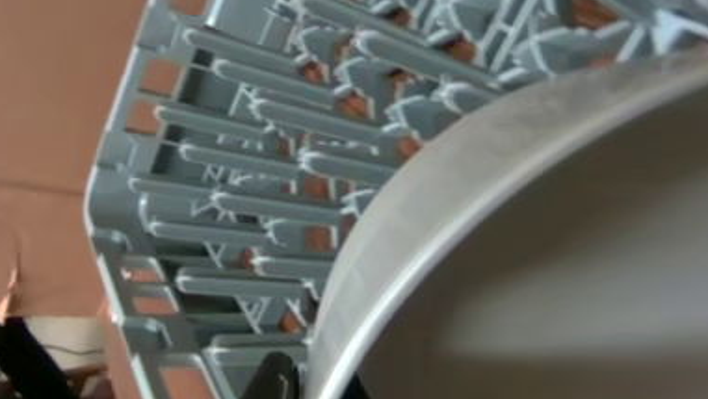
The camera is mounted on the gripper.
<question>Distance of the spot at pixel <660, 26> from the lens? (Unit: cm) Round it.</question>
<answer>23 cm</answer>
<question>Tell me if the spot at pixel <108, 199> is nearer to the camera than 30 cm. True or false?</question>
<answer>False</answer>
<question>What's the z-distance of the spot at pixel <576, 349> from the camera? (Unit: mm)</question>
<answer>125 mm</answer>
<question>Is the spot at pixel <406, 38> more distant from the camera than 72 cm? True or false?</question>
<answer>False</answer>
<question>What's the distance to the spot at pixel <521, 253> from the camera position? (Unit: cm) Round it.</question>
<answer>11 cm</answer>
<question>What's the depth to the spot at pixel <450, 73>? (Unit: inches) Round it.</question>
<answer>11 in</answer>
